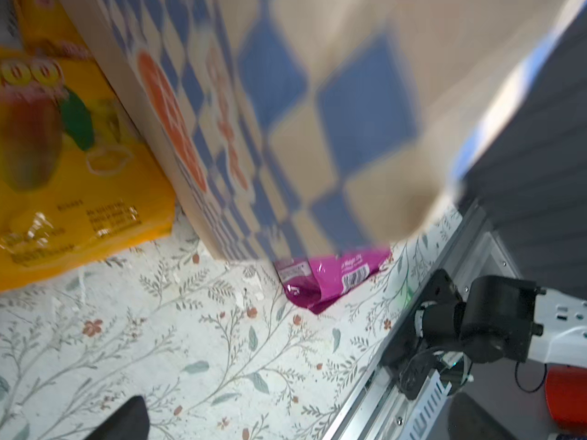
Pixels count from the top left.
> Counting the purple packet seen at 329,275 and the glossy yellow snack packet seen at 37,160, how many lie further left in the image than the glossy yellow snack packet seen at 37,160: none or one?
none
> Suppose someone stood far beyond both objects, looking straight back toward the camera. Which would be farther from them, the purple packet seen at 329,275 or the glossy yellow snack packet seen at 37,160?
the glossy yellow snack packet
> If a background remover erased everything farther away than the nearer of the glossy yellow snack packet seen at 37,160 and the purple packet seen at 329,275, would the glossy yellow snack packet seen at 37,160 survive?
yes
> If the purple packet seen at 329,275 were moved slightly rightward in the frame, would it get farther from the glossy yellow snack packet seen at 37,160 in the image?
yes
